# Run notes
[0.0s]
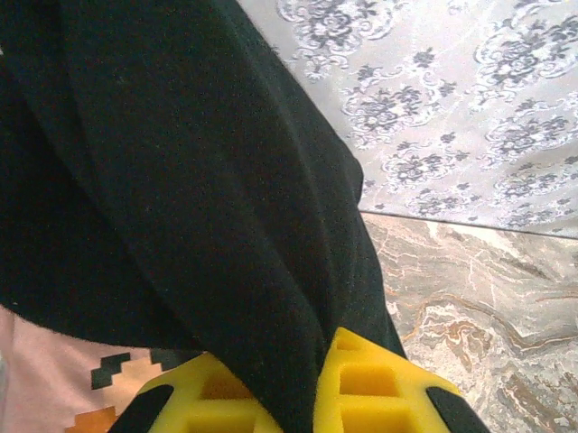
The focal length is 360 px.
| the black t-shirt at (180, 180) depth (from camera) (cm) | 6 |
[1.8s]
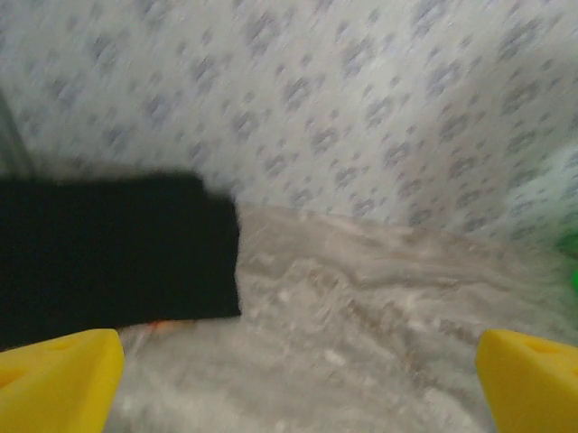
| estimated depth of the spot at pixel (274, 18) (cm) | 38 |
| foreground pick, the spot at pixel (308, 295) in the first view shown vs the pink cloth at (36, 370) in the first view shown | spot at pixel (308, 295) in the first view shown |
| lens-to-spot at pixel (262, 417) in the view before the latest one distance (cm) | 5 |
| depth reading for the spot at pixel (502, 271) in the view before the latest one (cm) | 41 |
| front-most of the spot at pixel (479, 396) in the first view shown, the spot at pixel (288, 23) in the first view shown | spot at pixel (288, 23) in the first view shown |
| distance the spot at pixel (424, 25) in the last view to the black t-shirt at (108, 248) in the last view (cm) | 47 |
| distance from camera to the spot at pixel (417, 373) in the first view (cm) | 7 |
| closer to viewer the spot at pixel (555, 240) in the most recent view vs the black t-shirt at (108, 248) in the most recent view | black t-shirt at (108, 248) in the most recent view |
